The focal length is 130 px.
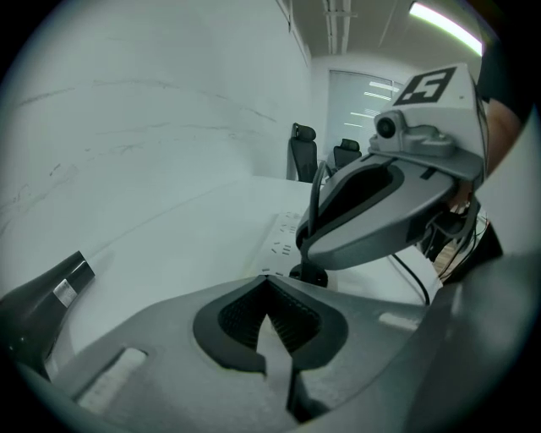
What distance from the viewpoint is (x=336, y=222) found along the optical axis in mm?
69

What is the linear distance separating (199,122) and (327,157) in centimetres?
223.3

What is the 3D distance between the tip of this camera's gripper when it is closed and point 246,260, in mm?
66

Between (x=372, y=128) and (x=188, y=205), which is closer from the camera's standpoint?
(x=188, y=205)

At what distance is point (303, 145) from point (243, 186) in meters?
1.038

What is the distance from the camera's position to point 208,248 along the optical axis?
0.588 ft

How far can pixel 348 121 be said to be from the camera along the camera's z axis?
1.607 meters

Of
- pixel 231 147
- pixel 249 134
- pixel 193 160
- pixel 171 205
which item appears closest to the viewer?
pixel 171 205

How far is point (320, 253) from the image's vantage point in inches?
2.58

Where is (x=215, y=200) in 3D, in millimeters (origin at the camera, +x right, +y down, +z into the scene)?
(-143, -39, 327)

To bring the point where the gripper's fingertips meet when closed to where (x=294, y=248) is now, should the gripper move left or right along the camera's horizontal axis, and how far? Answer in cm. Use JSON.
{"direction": "right", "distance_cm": 2.7}

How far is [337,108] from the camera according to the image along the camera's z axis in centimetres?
157.0

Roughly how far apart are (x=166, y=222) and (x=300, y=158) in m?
1.205

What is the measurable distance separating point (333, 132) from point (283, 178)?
5.158ft

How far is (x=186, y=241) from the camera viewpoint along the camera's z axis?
18.7 centimetres

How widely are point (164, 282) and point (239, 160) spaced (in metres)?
0.499

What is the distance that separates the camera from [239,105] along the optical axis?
1.334 ft

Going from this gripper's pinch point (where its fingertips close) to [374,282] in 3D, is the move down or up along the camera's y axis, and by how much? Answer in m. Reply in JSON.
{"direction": "down", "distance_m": 0.035}

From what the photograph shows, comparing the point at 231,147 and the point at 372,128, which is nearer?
the point at 231,147

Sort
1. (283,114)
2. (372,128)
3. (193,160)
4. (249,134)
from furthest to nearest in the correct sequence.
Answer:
(372,128), (283,114), (249,134), (193,160)

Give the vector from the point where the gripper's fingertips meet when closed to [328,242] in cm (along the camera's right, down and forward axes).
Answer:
(2.5, -3.9, -4.5)

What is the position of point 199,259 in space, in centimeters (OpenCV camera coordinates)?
(-9.6, 6.1, 15.9)

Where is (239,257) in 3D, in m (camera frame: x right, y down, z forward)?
(-0.039, 0.058, 0.168)

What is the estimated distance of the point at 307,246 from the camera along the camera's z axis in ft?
0.240

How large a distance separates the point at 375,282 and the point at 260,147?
2.317 ft

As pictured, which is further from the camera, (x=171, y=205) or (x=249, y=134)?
(x=249, y=134)

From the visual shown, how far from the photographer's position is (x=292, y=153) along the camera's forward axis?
1.178 metres
